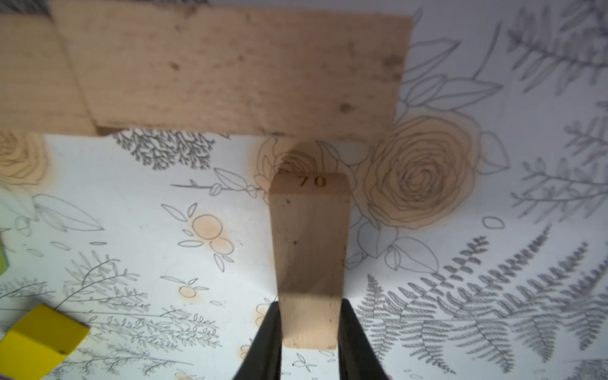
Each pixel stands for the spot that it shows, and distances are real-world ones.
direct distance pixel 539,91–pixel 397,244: 0.062 m
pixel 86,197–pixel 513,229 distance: 0.169 m
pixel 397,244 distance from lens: 0.088 m
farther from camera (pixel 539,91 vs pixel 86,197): pixel 86,197
